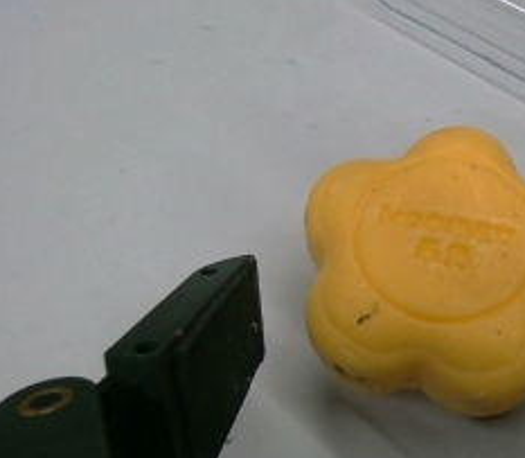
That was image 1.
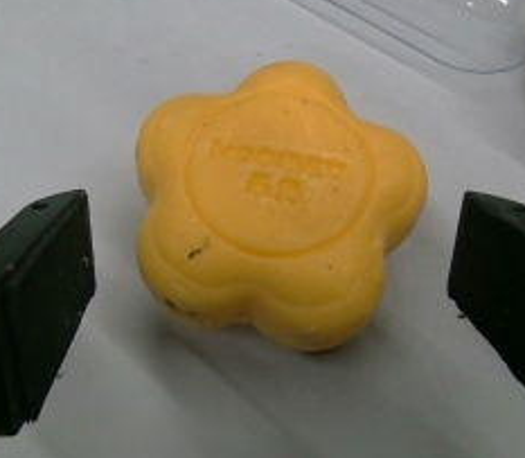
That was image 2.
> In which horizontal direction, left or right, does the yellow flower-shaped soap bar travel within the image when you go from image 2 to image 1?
Right.
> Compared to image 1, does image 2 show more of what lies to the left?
No.
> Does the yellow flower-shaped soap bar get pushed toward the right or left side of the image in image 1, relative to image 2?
Right.
